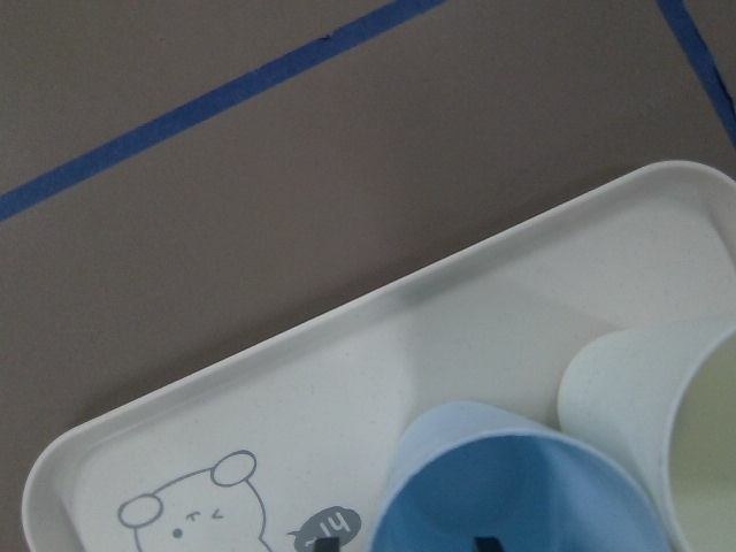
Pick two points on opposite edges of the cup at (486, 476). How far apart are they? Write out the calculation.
True size ≈ 8.1 cm
Endpoints: (389, 476), (629, 476)
Size in pixels = 629 − 389 = 240 px
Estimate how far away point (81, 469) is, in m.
0.213
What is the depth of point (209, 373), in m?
0.207
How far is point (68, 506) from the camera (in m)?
0.213
